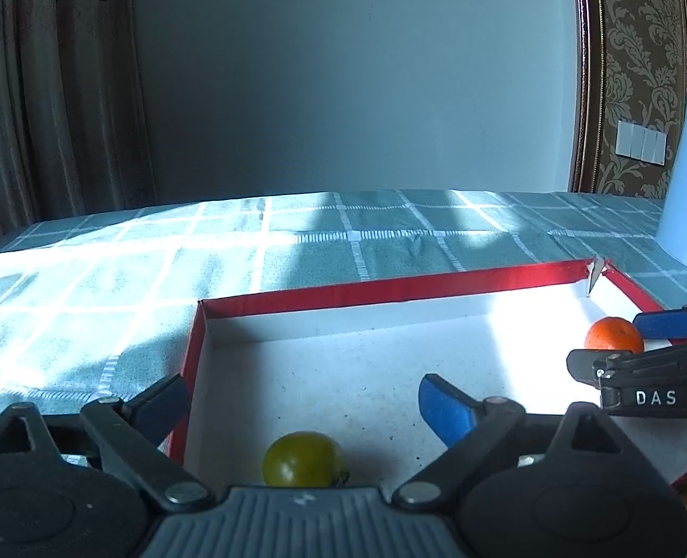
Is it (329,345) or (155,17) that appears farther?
(155,17)

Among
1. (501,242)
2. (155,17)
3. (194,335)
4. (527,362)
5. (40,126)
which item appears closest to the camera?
(194,335)

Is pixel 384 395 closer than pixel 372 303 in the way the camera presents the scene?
Yes

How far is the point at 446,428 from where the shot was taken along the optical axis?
11.9cm

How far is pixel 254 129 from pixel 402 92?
41.6cm

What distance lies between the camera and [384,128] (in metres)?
0.992

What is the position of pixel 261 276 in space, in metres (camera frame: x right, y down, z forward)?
(-0.069, -0.002, 0.333)

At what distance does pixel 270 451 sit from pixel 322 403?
0.200 ft

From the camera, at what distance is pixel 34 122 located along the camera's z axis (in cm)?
63.2

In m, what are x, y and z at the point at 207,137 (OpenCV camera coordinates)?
(-0.386, -0.412, 1.053)

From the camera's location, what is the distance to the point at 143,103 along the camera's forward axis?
101.2 cm

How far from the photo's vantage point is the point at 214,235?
404mm

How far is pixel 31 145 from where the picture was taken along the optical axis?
64.8 centimetres

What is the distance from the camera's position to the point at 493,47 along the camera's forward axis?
0.834m

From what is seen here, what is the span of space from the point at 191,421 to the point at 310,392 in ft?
0.229

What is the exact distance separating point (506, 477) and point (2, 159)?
0.872 meters

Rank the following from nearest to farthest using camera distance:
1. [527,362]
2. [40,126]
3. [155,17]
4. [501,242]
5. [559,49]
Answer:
[527,362]
[501,242]
[40,126]
[559,49]
[155,17]

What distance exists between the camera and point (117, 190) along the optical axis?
994 mm

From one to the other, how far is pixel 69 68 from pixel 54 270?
788 mm

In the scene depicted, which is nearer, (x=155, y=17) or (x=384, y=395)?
(x=384, y=395)

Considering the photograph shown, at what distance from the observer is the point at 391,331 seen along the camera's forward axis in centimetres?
26.3

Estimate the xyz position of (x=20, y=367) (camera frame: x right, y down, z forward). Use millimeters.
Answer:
(-228, 64, 209)

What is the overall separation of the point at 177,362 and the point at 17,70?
2.763 feet
